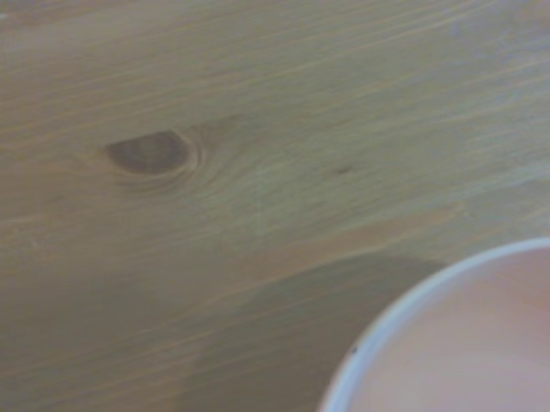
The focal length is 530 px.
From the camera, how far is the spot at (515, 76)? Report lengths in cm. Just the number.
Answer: 18.3
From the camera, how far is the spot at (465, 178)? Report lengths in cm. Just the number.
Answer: 17.6
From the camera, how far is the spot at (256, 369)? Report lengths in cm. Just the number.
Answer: 16.4
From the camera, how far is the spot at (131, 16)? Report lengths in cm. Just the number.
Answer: 18.4
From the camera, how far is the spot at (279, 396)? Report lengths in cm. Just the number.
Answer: 16.2
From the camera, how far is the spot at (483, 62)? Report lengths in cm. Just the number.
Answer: 18.4
